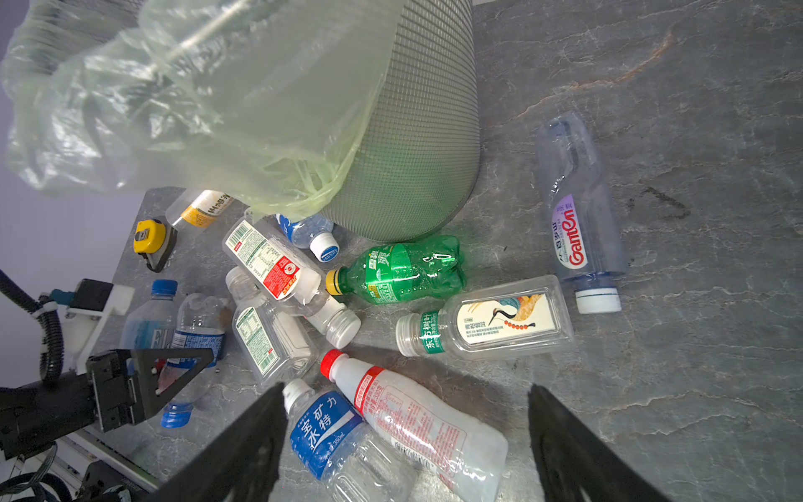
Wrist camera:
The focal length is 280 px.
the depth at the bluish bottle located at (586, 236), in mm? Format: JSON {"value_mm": 245}
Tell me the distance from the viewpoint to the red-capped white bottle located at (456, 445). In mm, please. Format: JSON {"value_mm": 231}
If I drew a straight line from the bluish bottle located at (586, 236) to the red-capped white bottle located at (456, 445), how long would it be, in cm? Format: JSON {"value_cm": 19.9}
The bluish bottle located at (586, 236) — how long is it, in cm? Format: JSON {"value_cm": 18.0}
